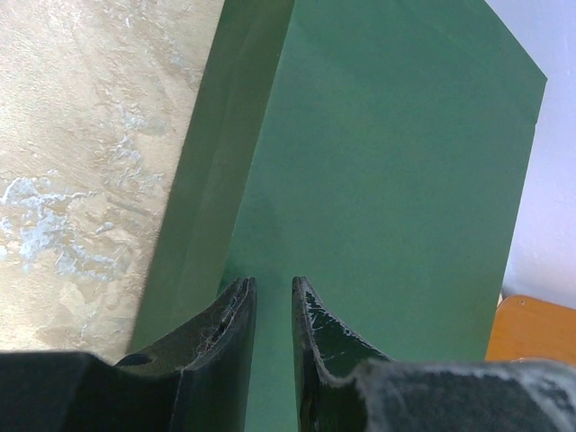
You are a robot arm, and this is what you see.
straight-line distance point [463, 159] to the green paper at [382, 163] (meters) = 0.074
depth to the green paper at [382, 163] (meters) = 0.196
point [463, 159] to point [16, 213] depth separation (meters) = 0.056
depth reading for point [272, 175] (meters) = 0.159
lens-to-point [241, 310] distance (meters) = 0.104
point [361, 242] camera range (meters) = 0.193
